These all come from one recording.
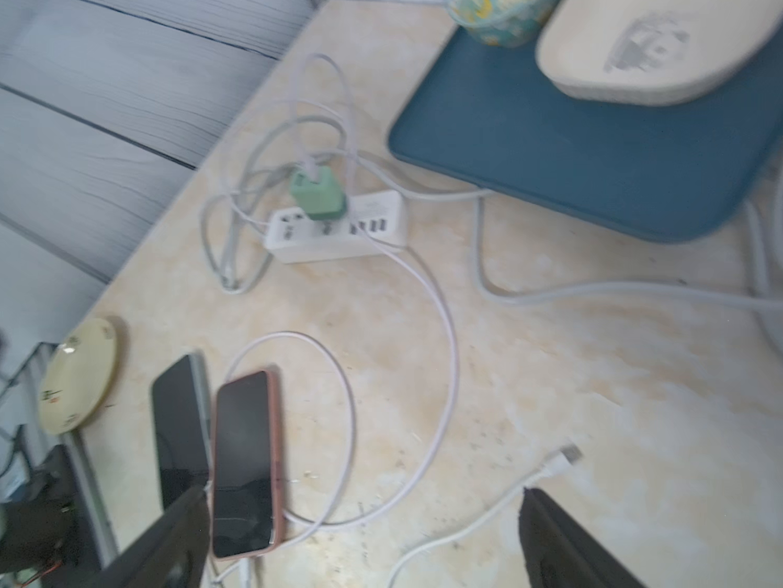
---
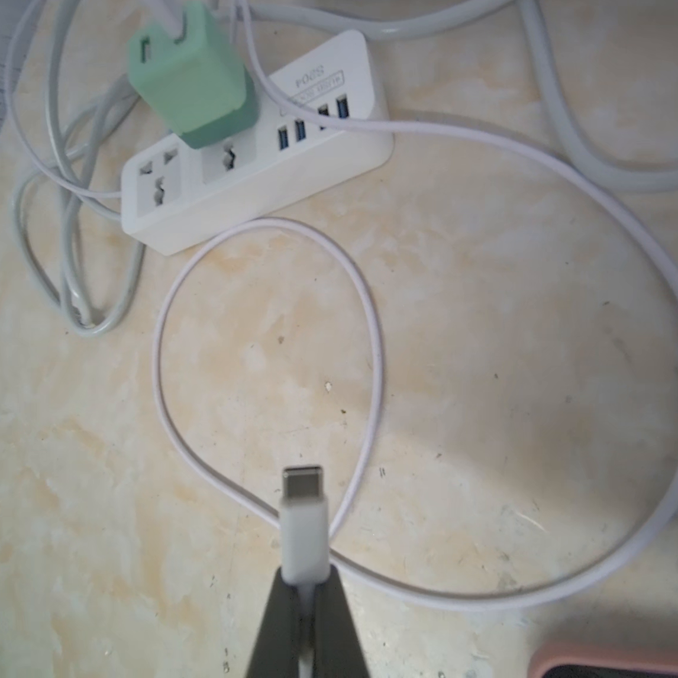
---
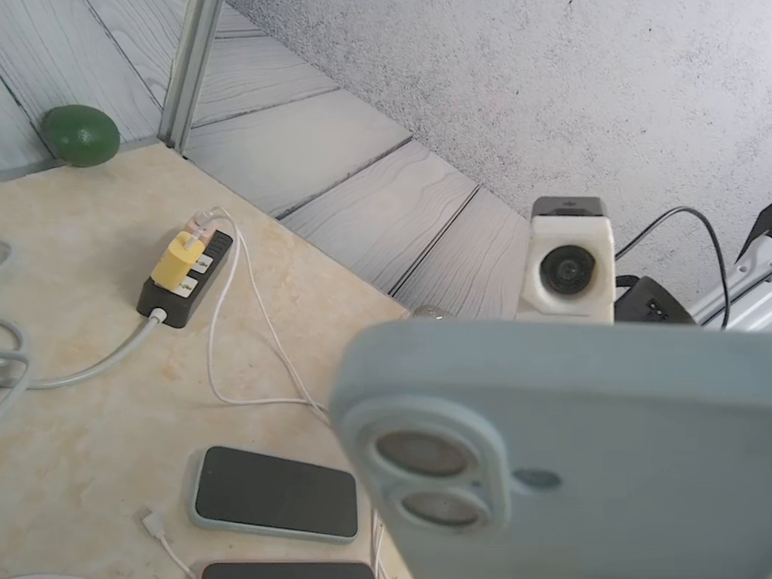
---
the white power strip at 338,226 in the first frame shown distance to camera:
353 millimetres.
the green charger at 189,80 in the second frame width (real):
44 millimetres.
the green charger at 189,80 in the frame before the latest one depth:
169 millimetres.
